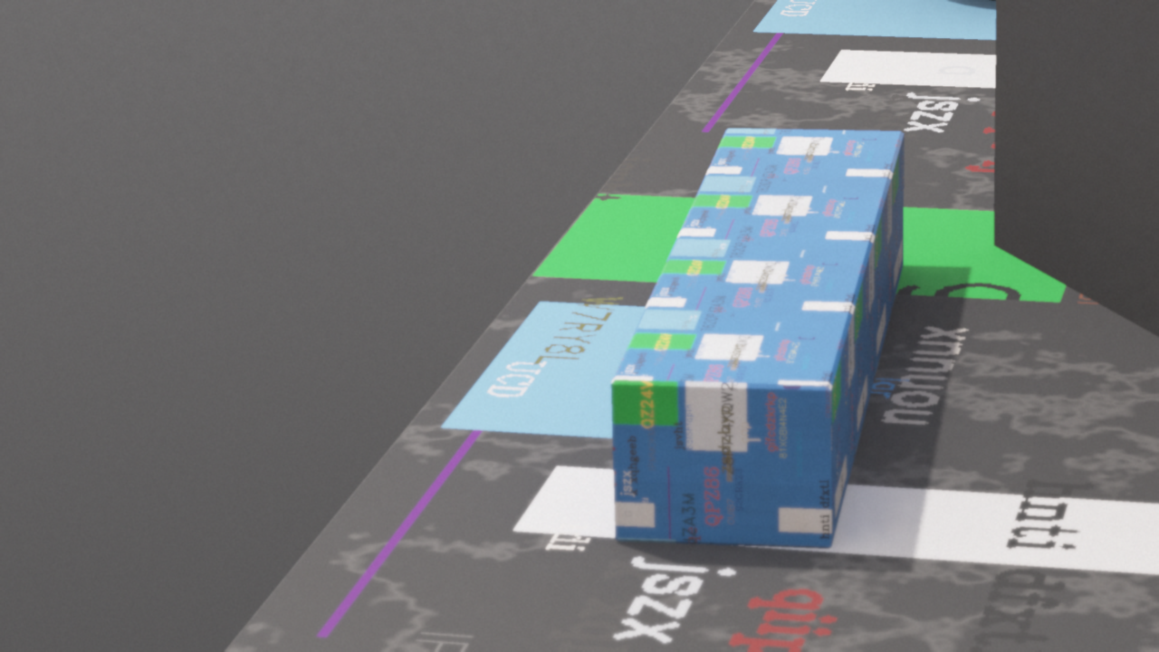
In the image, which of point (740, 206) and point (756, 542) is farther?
point (740, 206)

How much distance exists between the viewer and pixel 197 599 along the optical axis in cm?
278.8

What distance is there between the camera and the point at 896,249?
0.89 metres

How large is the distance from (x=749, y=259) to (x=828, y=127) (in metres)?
0.24

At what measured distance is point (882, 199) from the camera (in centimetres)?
84.9

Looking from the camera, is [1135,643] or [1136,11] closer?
[1135,643]

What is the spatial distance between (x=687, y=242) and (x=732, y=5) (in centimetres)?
376.0

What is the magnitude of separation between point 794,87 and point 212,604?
5.762 ft

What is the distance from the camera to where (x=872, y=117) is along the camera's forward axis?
1049 millimetres

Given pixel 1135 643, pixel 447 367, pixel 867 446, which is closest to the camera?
pixel 1135 643

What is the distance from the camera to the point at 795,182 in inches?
33.98

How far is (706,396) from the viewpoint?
2.399 ft

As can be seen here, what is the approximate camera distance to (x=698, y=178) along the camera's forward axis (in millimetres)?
994

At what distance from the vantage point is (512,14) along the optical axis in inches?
178.91

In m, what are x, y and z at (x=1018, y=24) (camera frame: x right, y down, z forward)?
(0.110, -0.076, 0.899)

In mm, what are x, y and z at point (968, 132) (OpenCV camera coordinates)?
(112, -56, 1030)

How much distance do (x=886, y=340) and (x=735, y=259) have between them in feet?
0.23
